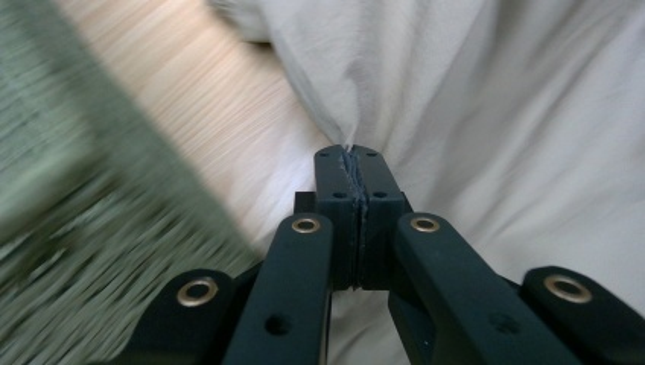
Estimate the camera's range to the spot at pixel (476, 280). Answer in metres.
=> 0.061 metres.
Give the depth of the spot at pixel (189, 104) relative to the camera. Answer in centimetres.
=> 21.0 centimetres.
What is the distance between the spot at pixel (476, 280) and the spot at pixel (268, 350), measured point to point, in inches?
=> 1.5 inches.
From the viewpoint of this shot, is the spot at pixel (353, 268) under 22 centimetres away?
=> Yes.
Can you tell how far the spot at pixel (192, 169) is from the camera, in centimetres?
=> 18.9 centimetres.
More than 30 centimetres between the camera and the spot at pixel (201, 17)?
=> No.
